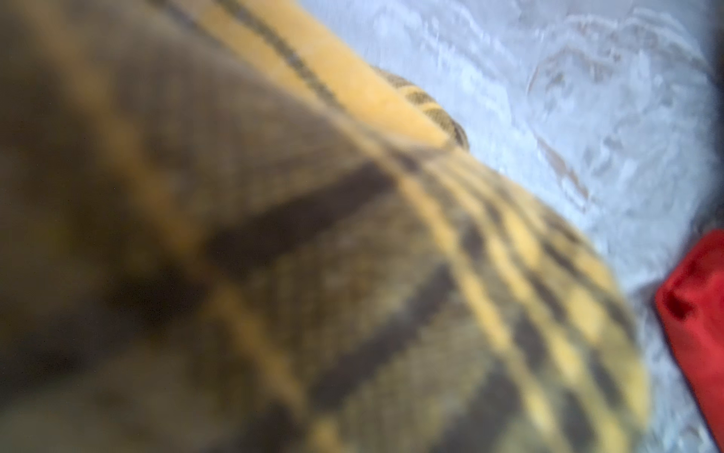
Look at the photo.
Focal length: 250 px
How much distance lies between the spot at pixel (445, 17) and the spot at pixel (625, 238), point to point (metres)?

approximately 0.158 metres

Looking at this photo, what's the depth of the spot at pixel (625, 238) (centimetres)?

approximately 14.9 centimetres

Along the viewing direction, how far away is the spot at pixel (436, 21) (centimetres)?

approximately 13.7 centimetres

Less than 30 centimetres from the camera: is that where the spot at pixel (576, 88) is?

yes

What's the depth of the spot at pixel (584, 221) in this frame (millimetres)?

approximately 145 millimetres

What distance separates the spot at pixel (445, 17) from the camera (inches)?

approximately 5.4 inches

